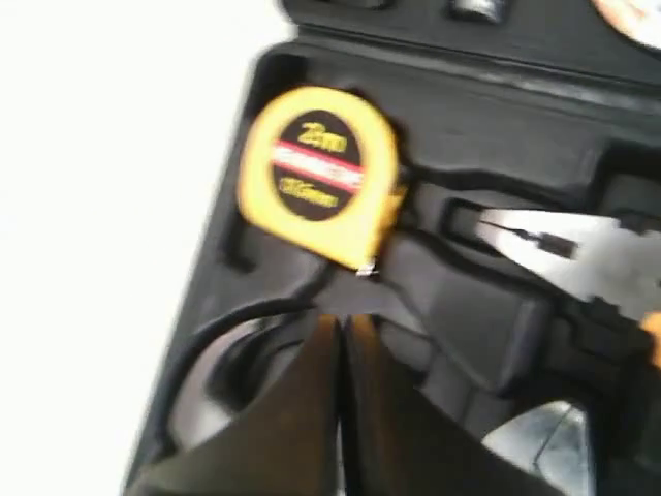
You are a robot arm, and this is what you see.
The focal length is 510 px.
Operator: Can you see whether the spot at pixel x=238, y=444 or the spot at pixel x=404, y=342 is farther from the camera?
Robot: The spot at pixel x=404, y=342.
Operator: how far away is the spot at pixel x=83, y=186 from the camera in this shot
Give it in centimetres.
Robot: Approx. 28.3 centimeters.
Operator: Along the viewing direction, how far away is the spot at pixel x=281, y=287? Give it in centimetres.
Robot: Approx. 19.2 centimeters.
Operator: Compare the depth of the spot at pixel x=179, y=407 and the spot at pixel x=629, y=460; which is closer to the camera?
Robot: The spot at pixel x=629, y=460.
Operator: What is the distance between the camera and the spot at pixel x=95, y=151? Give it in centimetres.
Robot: Approx. 28.1 centimeters.
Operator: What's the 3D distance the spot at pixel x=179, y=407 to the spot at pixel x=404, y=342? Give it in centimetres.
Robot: Approx. 10.2 centimeters.
